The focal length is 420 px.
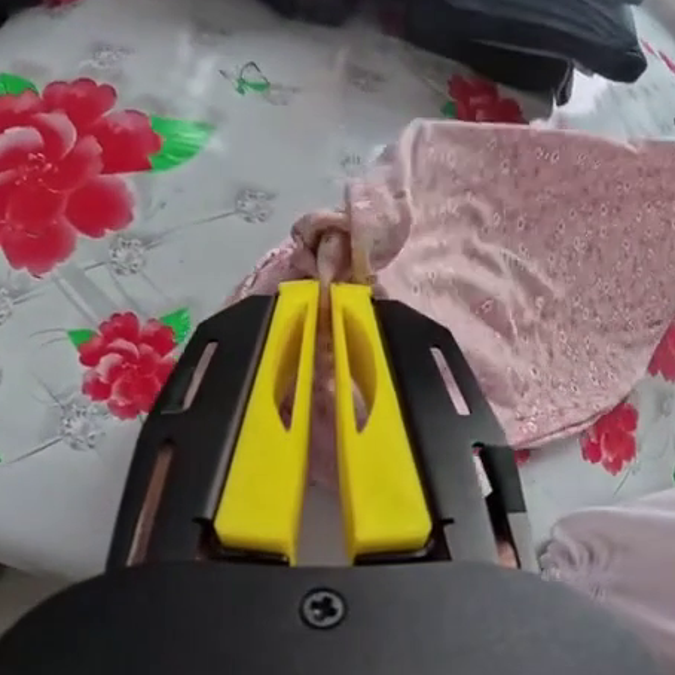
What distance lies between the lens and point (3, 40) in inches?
10.63

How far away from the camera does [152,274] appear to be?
286 mm

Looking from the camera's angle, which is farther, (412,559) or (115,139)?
(115,139)

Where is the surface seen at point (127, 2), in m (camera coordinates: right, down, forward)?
(-0.231, -0.355, 0.326)

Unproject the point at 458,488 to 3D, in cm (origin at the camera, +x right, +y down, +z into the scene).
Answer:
(2.1, 2.7, 7.1)

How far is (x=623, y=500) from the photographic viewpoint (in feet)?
1.274

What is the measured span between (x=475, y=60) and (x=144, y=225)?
0.466 metres

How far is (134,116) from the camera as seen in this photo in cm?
30.4

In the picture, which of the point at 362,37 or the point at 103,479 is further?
the point at 362,37

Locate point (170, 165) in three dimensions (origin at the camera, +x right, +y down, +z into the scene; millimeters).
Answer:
(-138, -138, 308)

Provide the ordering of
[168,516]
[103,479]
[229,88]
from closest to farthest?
1. [168,516]
2. [103,479]
3. [229,88]

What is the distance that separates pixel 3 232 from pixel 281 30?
35.2cm

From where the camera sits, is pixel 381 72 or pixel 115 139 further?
pixel 381 72

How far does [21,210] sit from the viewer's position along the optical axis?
0.853 ft

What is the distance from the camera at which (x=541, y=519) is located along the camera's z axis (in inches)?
13.67

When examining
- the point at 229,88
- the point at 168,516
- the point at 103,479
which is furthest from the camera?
the point at 229,88

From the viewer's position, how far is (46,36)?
28.8cm

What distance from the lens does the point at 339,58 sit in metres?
0.398

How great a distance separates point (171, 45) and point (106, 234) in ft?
0.715

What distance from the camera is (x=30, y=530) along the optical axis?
218 mm

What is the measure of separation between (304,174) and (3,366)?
28.4 centimetres

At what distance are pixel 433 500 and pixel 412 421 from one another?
0.017m

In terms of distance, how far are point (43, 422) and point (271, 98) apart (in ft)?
1.103
